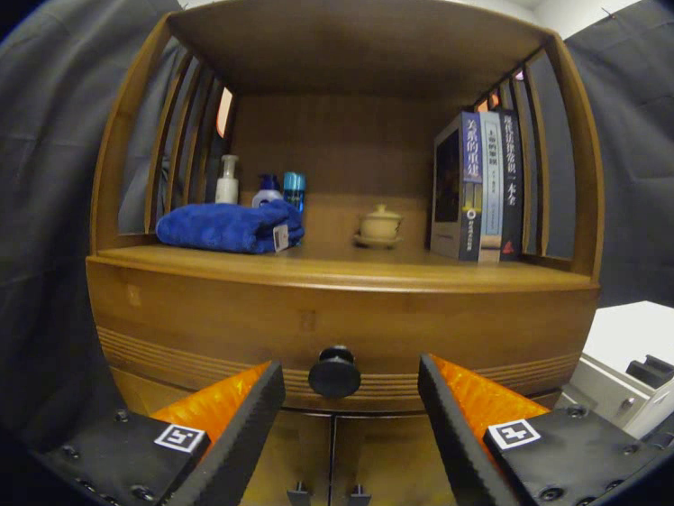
| 3D dist the spot at <396, 63> to the small lidded cup at <380, 226> | 35 cm. |
| camera-to-small lidded cup at <380, 226> distance | 50 cm. |
| measured distance the spot at <310, 97> to the spot at <339, 161> | 19 cm. |
| distance camera to the drawer at <218, 319> | 25 cm. |
| 3D distance between the drawer at <218, 319> and the spot at <381, 270> | 16 cm. |
| Euclidean distance the spot at <207, 231> to the wooden cabinet at <344, 324> | 23 cm. |
| the spot at <495, 199> distance from viewpoint | 37 cm. |
| point-to-point distance the spot at <495, 199>–the spot at <423, 208> | 22 cm. |
